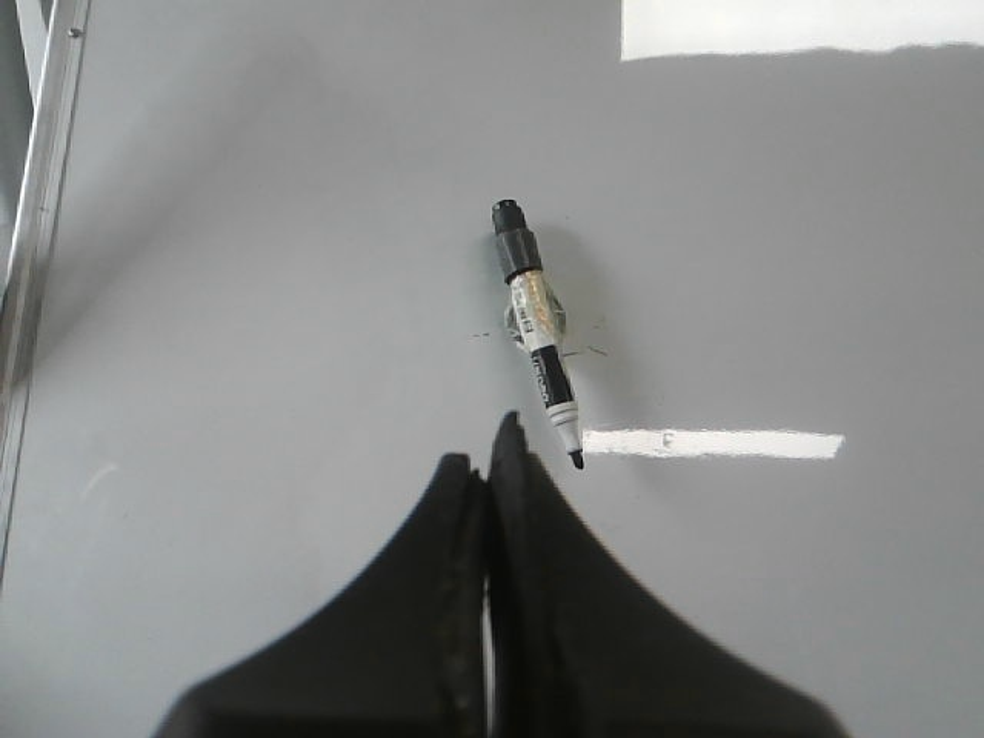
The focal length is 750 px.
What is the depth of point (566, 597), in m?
0.078
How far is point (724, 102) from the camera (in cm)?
40.5
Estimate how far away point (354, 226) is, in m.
0.400
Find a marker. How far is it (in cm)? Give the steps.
Location: (534, 308)
Edge pixels: (517, 204), (552, 423)
Size in pixels = sqrt((552 - 517)**2 + (423 - 204)**2) = 222 px
Physical size ~ 11.1 cm
Depth = focal length * physical size / size in pixels = 750 * 11.1 / 222 = 37.5 cm
